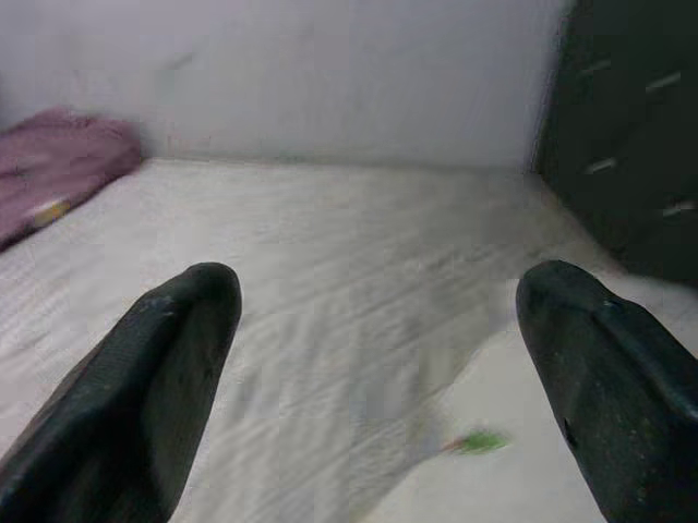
Can you measure the point at (534,276) to the point at (212,373) in inches? No need to be exact. Answer: 3 in
How far into the scene is the point at (212,373), counting from the camera in inches? No need to be exact. Answer: 3 in
What depth would a depth sensor at the camera report for the point at (193,439) in inches? No need to be exact. Answer: 3 in
The point at (420,250) is how far from the point at (458,444) in inches? No need to be exact. Answer: 23 in
The point at (372,335) and the point at (637,366): which one is nearer to the camera? Answer: the point at (637,366)
